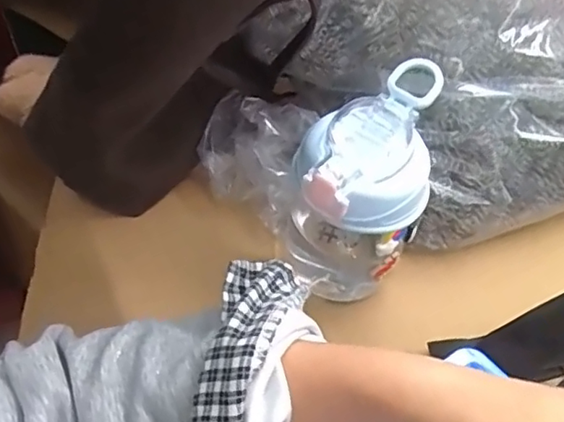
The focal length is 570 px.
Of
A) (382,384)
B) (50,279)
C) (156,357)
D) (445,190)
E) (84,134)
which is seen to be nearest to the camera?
(382,384)

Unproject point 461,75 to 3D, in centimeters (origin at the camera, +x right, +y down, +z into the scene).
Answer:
(11.9, -8.9, 37.9)

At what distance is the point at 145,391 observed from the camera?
0.286 m

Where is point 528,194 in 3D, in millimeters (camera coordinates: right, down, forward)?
(184, -13, 427)

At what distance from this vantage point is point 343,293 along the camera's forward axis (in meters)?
0.415

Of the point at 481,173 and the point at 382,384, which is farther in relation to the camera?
the point at 481,173

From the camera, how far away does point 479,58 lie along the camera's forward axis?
386 millimetres

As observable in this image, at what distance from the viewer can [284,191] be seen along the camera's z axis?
16.80 inches

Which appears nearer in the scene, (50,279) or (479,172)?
(479,172)

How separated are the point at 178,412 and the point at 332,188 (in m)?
0.137

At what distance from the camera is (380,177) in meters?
0.318

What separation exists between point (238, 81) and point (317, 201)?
6.35 inches

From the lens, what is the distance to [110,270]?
0.464 meters

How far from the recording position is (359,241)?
1.349 feet

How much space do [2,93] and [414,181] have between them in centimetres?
33.6

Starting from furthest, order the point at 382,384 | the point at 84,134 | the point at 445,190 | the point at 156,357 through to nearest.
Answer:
the point at 445,190, the point at 84,134, the point at 156,357, the point at 382,384

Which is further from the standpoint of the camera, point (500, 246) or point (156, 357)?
point (500, 246)

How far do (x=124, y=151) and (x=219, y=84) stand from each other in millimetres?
88

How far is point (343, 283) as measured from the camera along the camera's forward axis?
0.413m

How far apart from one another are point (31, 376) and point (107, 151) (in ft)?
0.473

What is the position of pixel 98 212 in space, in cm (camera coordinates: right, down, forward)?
(-14.2, 0.1, 44.6)

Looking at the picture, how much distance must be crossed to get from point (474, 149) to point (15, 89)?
0.360 metres

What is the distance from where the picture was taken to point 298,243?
1.416 feet
